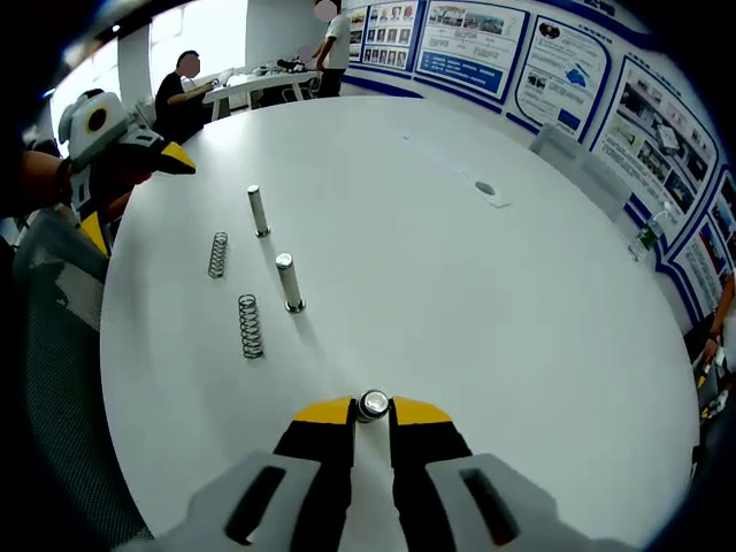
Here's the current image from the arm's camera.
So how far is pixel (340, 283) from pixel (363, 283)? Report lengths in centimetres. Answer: 2.0
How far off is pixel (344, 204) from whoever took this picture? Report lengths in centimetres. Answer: 28.1
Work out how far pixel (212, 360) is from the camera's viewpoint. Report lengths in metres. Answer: 0.155
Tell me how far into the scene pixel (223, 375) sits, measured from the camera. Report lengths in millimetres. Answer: 150
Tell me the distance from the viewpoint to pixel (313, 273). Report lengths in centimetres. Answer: 21.6
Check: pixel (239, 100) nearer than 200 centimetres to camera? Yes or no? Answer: No
